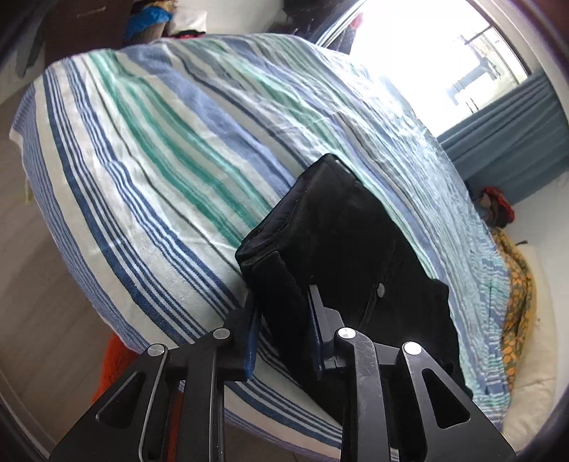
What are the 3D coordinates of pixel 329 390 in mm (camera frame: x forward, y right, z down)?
(108, 29, 95)

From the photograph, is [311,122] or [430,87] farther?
[430,87]

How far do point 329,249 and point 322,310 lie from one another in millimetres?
52

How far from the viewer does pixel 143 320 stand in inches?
3.39

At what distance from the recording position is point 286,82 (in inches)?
10.67

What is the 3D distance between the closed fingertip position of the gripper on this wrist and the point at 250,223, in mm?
51

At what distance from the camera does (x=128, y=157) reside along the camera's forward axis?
0.114 metres

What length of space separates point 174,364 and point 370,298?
139 millimetres

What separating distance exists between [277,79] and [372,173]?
202 millimetres

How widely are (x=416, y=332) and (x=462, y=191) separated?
59.05 inches

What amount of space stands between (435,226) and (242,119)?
43.7 centimetres

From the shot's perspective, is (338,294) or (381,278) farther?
(381,278)

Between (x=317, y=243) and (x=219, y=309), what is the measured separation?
2.71 inches

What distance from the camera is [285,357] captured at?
11.1cm

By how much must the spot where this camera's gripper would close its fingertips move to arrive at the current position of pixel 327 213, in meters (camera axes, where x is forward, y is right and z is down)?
(0.012, 0.030, -0.049)

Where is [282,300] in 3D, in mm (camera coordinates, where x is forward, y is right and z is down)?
(105, 0, 32)

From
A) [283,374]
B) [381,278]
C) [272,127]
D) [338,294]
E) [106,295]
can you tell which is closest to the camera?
[106,295]

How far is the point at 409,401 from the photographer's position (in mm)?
45

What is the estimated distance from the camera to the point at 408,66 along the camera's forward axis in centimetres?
170.8

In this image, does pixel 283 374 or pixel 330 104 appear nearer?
pixel 283 374

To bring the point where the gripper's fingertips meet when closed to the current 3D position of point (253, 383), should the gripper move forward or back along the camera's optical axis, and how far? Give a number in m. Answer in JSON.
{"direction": "back", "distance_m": 0.033}

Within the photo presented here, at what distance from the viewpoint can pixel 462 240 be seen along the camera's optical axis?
0.645 metres

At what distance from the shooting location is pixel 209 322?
104mm

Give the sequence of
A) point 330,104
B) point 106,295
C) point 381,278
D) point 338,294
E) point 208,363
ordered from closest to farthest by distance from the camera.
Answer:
1. point 208,363
2. point 106,295
3. point 338,294
4. point 381,278
5. point 330,104

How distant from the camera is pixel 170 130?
14.1 cm

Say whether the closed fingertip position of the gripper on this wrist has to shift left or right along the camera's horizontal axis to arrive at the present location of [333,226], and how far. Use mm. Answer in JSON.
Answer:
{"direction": "right", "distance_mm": 34}

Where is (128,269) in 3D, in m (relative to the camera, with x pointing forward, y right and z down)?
(0.090, -0.078, 0.017)
